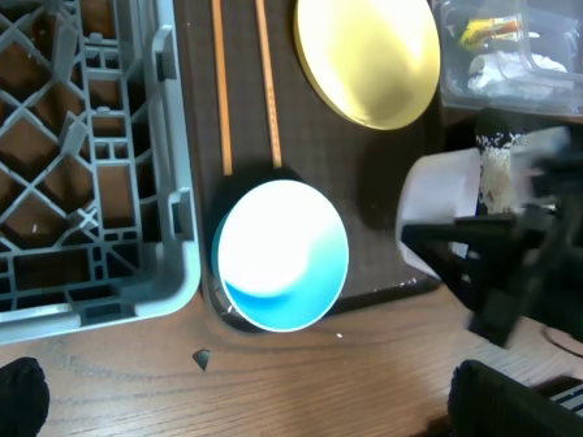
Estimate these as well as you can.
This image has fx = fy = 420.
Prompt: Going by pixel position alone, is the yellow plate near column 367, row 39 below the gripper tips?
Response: No.

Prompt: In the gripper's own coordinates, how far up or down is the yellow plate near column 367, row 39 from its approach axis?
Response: Move 0.062 meters up.

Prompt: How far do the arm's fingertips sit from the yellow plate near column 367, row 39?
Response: It's 0.435 meters.

